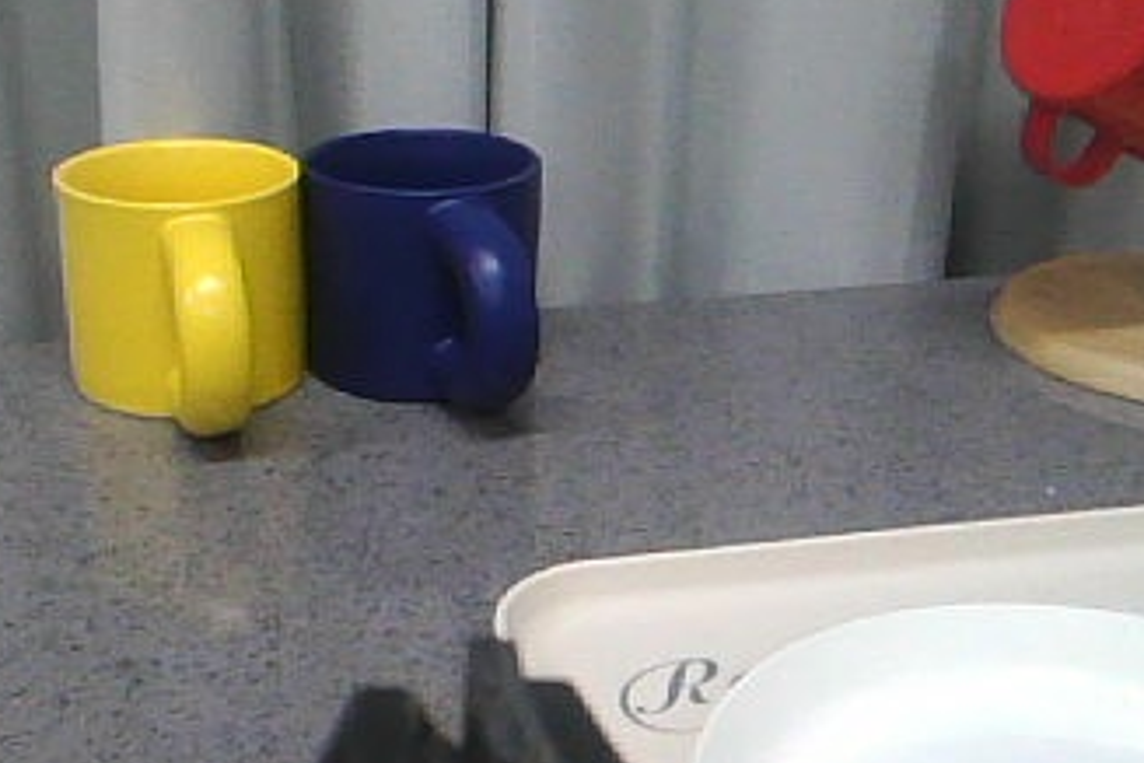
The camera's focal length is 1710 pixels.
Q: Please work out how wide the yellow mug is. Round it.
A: 8 cm
